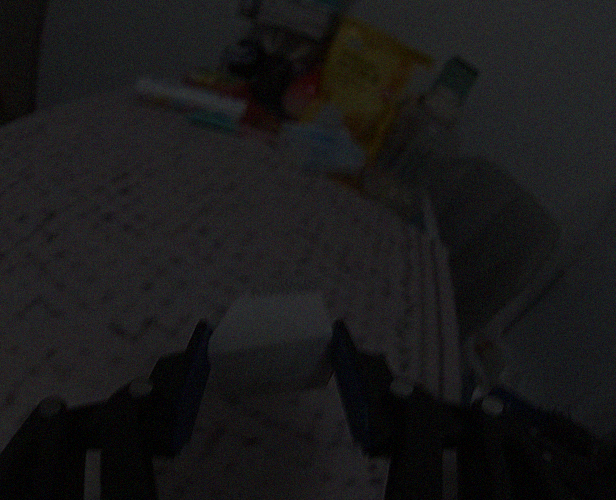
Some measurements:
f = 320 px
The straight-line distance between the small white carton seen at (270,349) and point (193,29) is 114.3 centimeters.
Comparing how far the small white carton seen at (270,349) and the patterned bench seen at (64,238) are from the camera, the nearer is the small white carton.
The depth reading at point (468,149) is 85.0 centimeters.
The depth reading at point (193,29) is 84.0 centimeters.
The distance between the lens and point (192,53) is 88.8 centimeters.
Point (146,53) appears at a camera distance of 90.9 centimeters.
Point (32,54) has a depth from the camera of 92.1 centimeters.
